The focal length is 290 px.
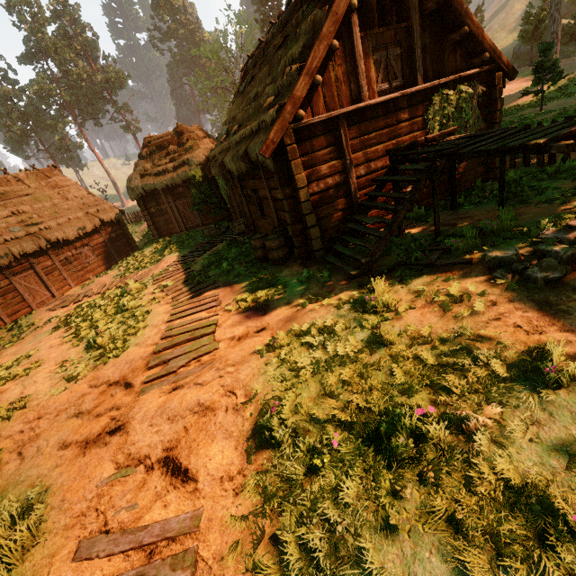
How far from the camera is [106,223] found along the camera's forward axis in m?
21.9

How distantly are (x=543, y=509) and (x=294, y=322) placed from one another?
4134mm

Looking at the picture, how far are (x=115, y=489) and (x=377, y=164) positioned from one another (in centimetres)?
962

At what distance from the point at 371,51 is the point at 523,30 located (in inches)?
1482

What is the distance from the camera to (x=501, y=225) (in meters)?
6.22

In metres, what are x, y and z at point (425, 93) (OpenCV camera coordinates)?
(4.18, -5.93, 8.77)

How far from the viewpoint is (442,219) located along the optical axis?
8773 millimetres

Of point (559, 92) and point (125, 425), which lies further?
point (559, 92)

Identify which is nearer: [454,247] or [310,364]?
[310,364]

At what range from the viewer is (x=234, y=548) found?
271cm

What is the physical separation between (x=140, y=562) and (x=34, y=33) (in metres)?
77.6

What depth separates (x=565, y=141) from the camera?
15.2 feet

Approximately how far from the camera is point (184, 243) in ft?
55.0

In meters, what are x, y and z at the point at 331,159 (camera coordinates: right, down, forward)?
(1.26, -3.69, 8.28)

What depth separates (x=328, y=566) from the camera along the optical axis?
2.36m

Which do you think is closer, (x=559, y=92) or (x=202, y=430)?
(x=202, y=430)

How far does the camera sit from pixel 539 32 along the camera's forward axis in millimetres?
29031

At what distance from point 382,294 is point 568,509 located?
3.53 m

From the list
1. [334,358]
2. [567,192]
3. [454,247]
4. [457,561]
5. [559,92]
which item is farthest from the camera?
[559,92]

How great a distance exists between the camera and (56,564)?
9.93ft

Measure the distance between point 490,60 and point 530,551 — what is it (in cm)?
1249

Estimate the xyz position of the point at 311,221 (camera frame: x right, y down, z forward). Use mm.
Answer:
(688, -1909, 8312)

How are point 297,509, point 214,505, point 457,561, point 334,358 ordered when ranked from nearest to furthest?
point 457,561
point 297,509
point 214,505
point 334,358
